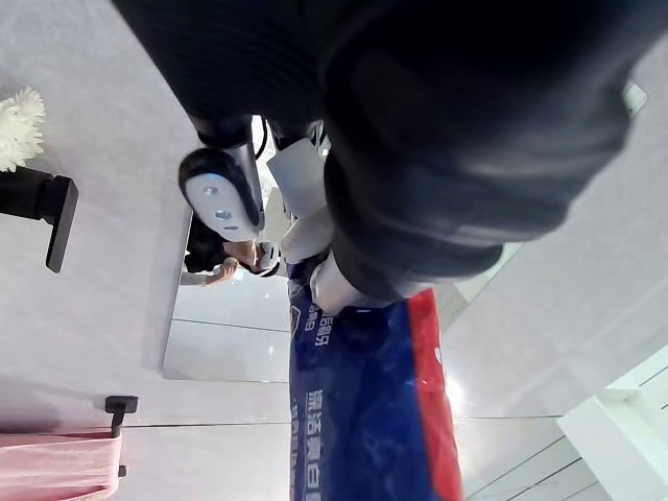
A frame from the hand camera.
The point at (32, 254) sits 0.41 m from the camera.
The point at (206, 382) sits 0.68 m from the camera.
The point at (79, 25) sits 0.29 m from the camera.
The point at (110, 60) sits 0.31 m from the camera.
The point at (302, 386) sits 0.11 m from the camera.
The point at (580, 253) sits 0.73 m from the camera.
